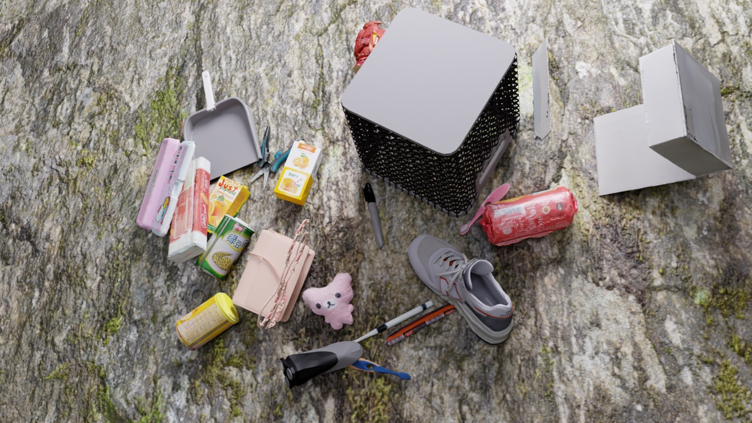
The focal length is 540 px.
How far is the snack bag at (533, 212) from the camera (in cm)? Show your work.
Edges: (481, 228), (577, 204)
Actual size ≈ 17.6 cm
Size in the image = √((577 − 481)² + (228 − 204)²) = 99 px
Depth = focal length × actual size ÷ size in the image = 540 × 17.6 ÷ 99 = 96.0 cm
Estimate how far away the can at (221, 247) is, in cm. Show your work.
Edges: (242, 220), (208, 273)
Actual size ≈ 12.5 cm
Size in the image = √((242 − 208)² + (273 − 220)²) = 63 px
Depth = focal length × actual size ÷ size in the image = 540 × 12.5 ÷ 63 = 107.1 cm
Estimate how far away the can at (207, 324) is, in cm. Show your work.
Edges: (180, 339), (233, 304)
Actual size ≈ 12.1 cm
Size in the image = √((233 − 180)² + (339 − 304)²) = 64 px
Depth = focal length × actual size ÷ size in the image = 540 × 12.1 ÷ 64 = 102.1 cm
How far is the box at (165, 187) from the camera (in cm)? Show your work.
Edges: (185, 141), (154, 234)
Actual size ≈ 20.2 cm
Size in the image = √((185 − 154)² + (234 − 141)²) = 98 px
Depth = focal length × actual size ÷ size in the image = 540 × 20.2 ÷ 98 = 111.3 cm
